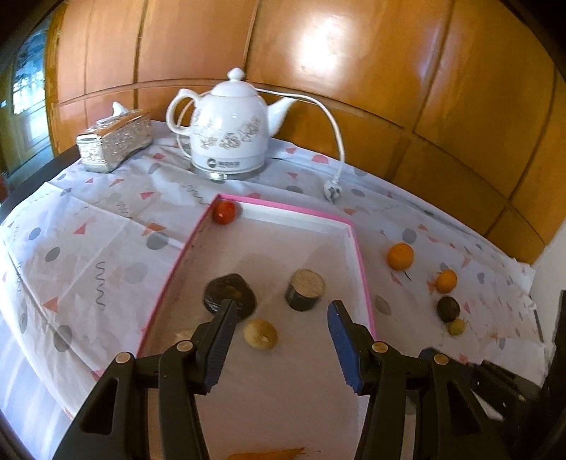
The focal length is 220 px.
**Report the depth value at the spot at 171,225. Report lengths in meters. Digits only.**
0.26

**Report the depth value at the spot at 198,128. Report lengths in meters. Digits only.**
0.30

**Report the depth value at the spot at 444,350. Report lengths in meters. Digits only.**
0.20

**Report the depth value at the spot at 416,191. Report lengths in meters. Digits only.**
0.44

